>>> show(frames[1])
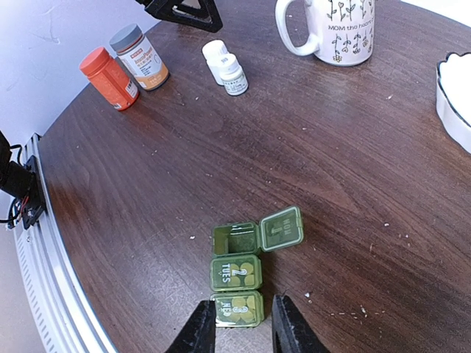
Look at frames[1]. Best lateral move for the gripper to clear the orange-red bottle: right.
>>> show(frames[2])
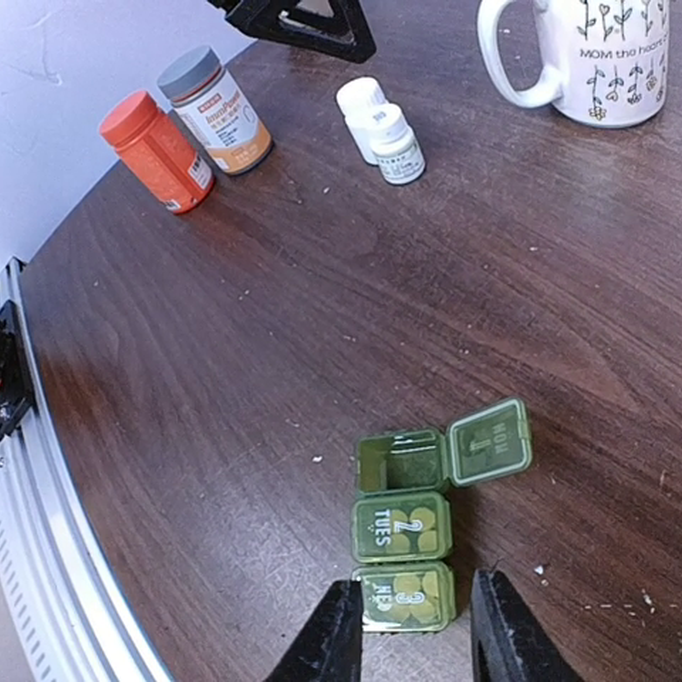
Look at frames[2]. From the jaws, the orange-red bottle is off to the left as seen in the photo.
